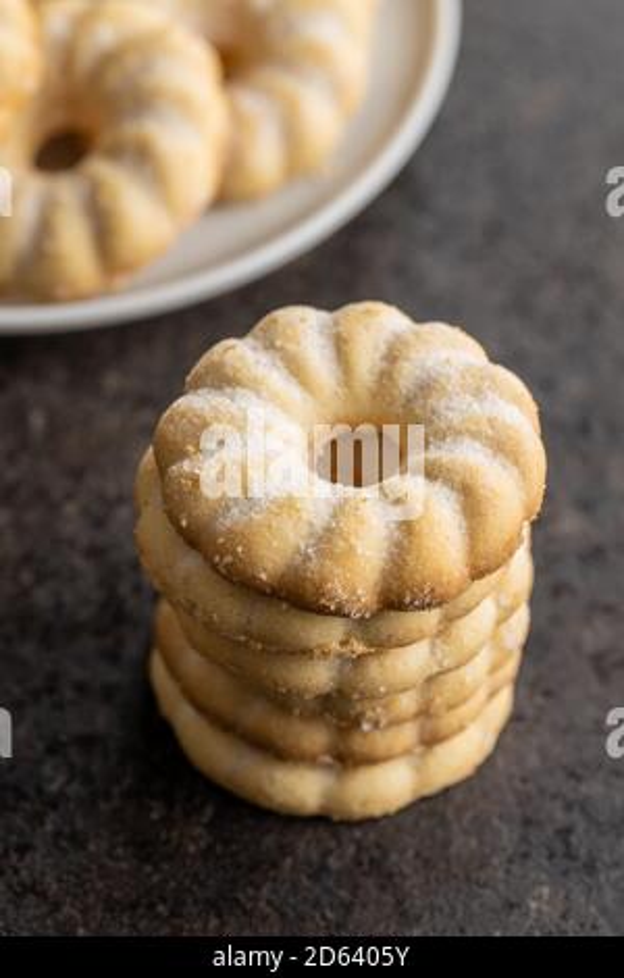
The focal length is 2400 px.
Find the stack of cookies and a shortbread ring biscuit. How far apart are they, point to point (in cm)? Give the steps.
Stack of cookies: pixel (342, 567), depth ≈ 36.1 cm
Shortbread ring biscuit: pixel (350, 519), depth ≈ 36.3 cm
Gap across the image ≈ 0.7 cm
Depth gap = 36.3 − 36.1 = 0.2 cm
Straight-line distance = √(gap across the image² + depth gap²) = √(0.7² + 0.2²) = 0.7 cm
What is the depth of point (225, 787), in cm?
42.1
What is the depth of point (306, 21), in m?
0.483
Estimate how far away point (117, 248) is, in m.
0.464
